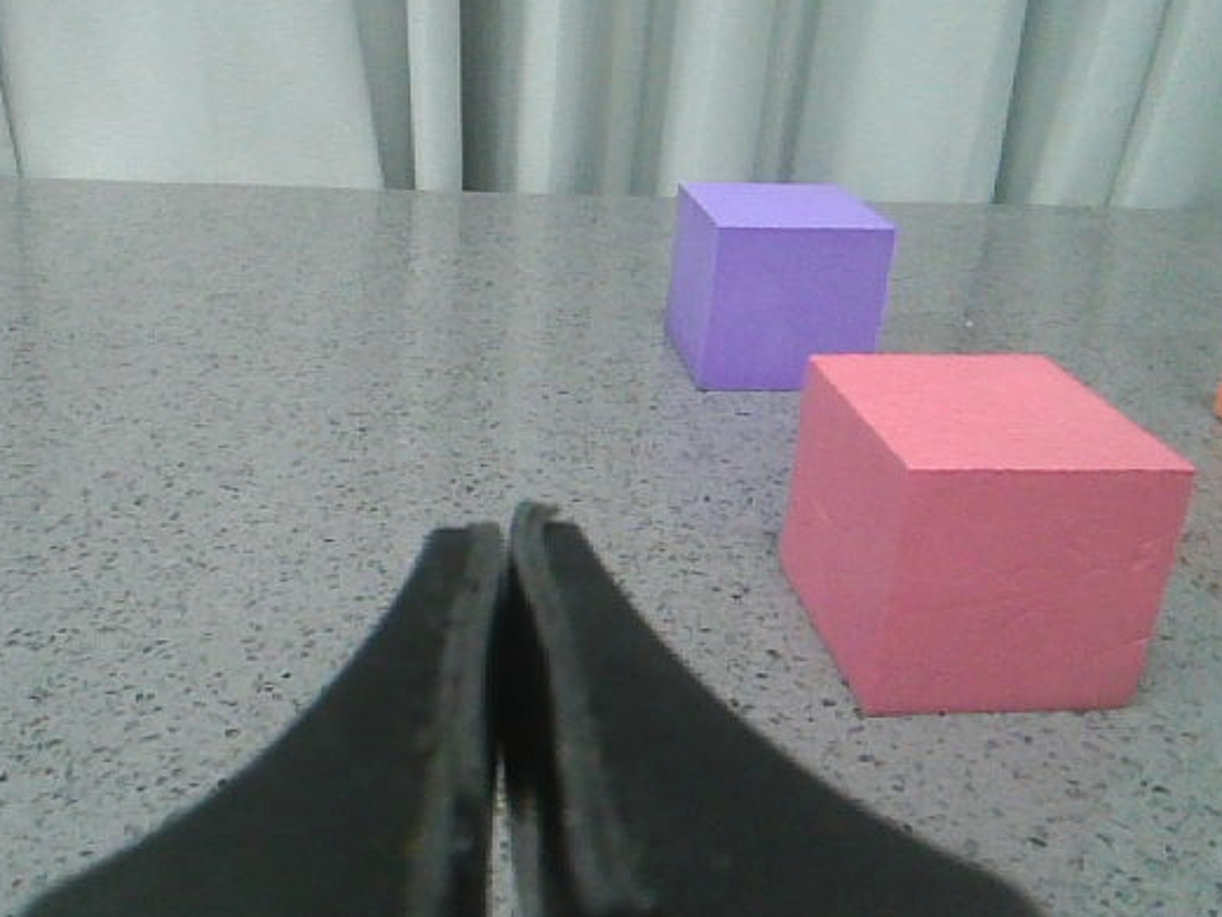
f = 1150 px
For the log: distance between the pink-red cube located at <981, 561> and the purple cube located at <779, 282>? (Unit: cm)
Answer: 16.7 cm
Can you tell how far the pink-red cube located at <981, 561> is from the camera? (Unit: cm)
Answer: 23.4 cm
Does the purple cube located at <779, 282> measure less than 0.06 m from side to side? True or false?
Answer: false
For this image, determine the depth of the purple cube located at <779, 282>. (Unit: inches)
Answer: 15.3 in
